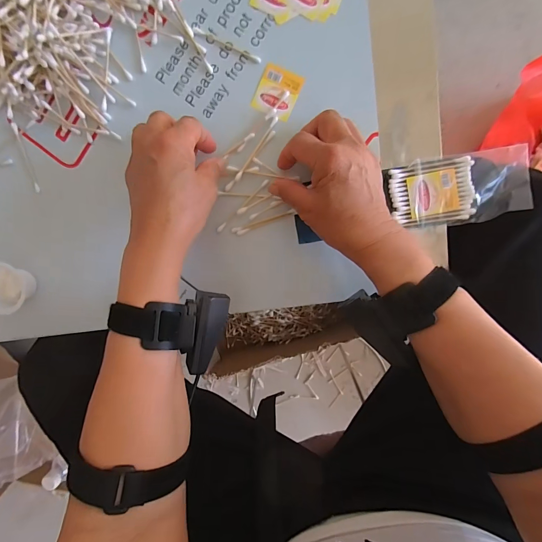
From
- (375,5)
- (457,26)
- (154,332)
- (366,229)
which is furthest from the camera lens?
(457,26)

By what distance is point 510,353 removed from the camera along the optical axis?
223 millimetres

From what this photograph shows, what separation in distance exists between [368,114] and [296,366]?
0.632 meters

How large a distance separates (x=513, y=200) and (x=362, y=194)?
0.158 m

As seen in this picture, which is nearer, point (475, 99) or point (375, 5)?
point (375, 5)

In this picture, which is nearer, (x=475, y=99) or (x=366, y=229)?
(x=366, y=229)

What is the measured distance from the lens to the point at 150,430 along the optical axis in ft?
0.727

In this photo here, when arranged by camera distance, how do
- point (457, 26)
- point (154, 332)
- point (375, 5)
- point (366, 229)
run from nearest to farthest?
point (154, 332), point (366, 229), point (375, 5), point (457, 26)

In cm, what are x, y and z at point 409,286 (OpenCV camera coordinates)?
(10.3, 1.2, 24.6)

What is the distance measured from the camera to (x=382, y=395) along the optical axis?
0.335 m

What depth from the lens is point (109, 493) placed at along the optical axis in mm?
201

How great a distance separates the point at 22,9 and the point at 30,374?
35.5cm

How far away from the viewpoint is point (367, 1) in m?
0.312

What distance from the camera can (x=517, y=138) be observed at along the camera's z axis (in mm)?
640

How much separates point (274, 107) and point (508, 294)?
10.80 inches

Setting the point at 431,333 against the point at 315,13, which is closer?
the point at 431,333

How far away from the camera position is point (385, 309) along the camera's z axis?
27.6 cm

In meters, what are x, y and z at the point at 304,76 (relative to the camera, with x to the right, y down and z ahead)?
(0.032, -0.187, 0.321)

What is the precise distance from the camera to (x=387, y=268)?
253 mm

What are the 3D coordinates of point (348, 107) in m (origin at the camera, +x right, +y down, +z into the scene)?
(0.074, -0.156, 0.321)

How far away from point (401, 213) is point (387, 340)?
0.127 m

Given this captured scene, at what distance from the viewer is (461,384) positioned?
229 millimetres

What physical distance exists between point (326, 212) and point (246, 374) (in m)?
0.650
